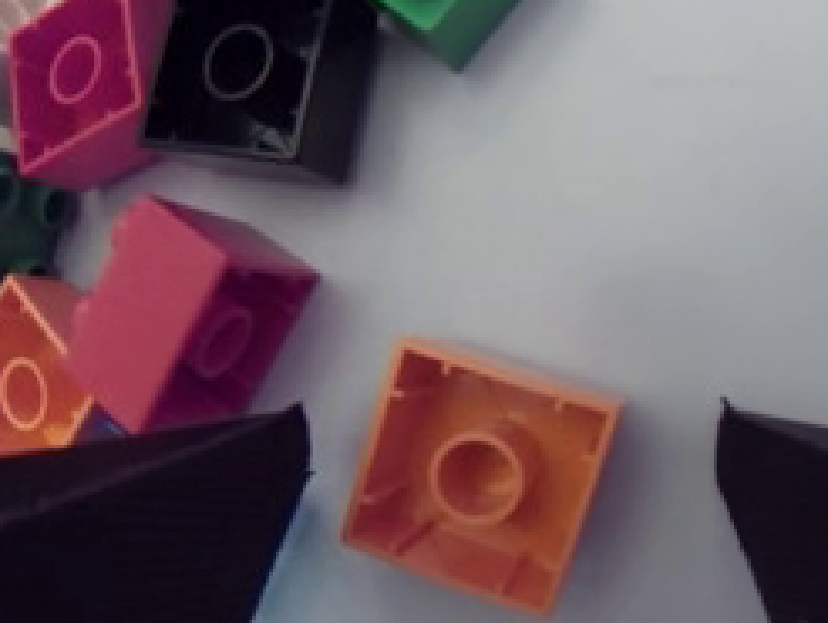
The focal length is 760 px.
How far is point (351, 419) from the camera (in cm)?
12.6
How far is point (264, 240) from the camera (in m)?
0.127
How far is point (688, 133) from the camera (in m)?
0.122
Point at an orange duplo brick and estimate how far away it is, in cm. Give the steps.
Pixel: (486, 452)
Endpoints: (370, 442), (585, 510)
Size in pixels = √((585 - 370)² + (510 - 442)²) = 225 px
Real size ≈ 3.1 cm
Distance from the camera = focal length · real size / size in pixels = 760 · 3.1 / 225 = 10.5 cm
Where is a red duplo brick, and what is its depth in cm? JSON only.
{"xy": [200, 291], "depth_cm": 10.0}
